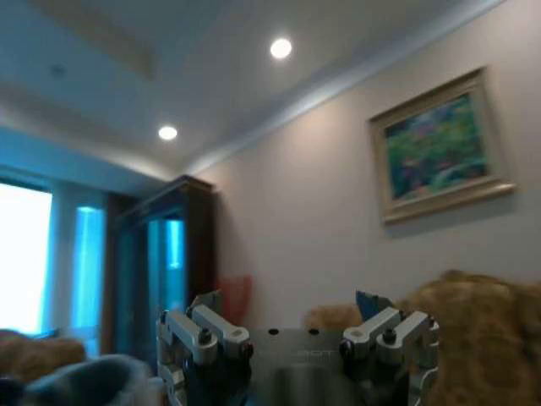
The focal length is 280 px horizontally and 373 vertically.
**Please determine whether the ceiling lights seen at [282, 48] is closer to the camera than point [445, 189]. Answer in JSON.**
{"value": false}

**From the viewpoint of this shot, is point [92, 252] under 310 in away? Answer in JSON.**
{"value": true}

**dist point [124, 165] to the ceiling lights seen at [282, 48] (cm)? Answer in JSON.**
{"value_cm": 206}

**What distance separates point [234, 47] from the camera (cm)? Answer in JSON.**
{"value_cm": 227}

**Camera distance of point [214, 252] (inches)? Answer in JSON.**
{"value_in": 121}

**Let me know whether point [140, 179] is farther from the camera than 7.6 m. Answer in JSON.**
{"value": false}

